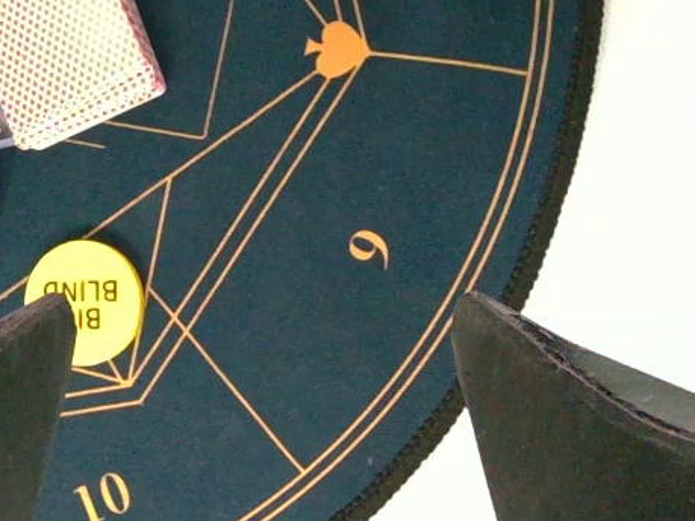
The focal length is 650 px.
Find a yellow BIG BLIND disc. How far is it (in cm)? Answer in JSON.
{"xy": [85, 271], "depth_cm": 26.3}
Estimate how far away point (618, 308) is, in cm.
23.1
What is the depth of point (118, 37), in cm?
25.3
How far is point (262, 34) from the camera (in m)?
0.260
